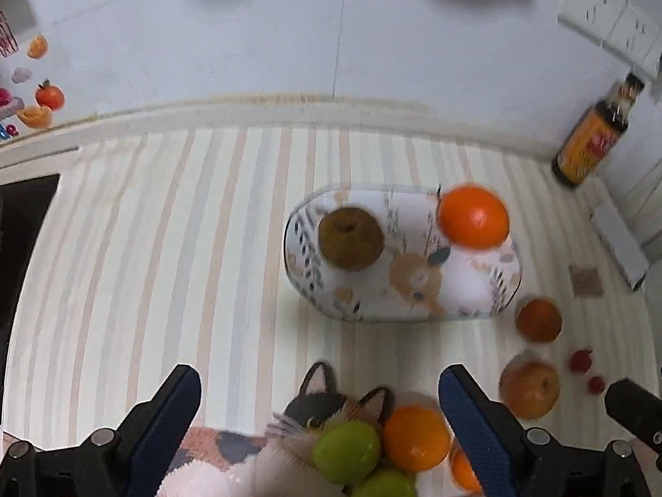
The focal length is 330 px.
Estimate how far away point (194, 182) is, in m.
0.405
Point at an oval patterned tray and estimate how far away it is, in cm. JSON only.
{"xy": [473, 286], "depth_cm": 35.4}
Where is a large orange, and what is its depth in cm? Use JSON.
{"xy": [473, 216], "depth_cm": 31.8}
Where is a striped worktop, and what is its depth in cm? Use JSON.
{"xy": [186, 243], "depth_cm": 36.9}
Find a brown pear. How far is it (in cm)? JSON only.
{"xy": [350, 239], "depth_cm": 31.5}
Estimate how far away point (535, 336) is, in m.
0.306
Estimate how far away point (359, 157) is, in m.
0.431
